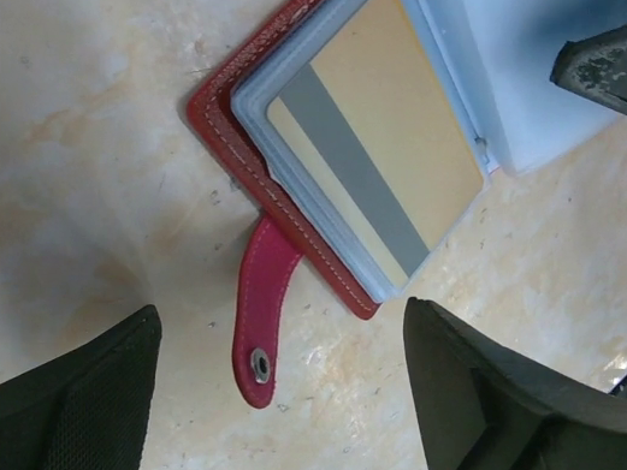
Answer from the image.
**Question:** Which of pixel (223, 78) and pixel (590, 426) is at the greater distance from the camera?
**Answer:** pixel (223, 78)

**Question:** Say which is more distant from the camera: pixel (331, 103) or pixel (9, 251).
**Answer:** pixel (331, 103)

**Question:** What distance is pixel (104, 454) from the camera at (centimeters)?
**Answer:** 9.6

**Question:** So how far is pixel (9, 251) from pixel (430, 245) (centimeters)?
**Answer:** 13.2

**Question:** distance from pixel (590, 426) to pixel (223, 78) (centimeters)?
**Answer:** 11.5

